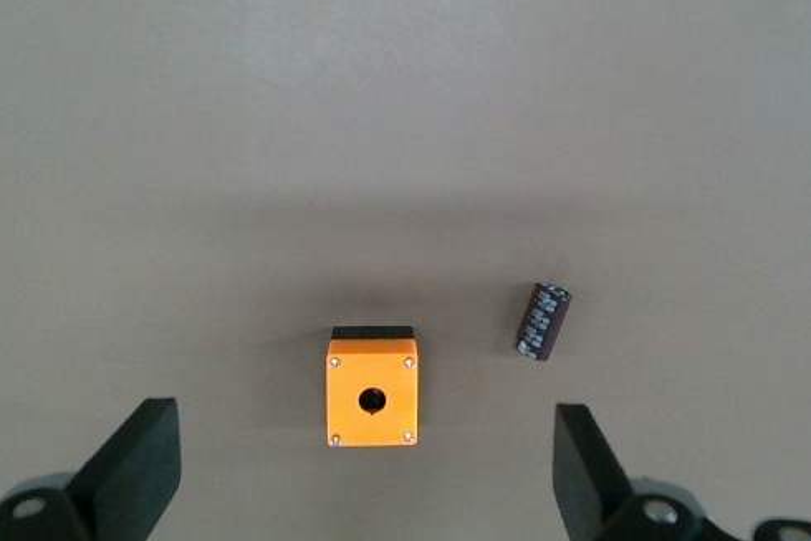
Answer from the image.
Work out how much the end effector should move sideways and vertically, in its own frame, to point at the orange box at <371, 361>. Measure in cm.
To line the gripper up with the orange box at <371, 361> in its own frame, it should move 2.0 cm to the left and 11.7 cm down.
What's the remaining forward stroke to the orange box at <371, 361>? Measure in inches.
12.9 in.
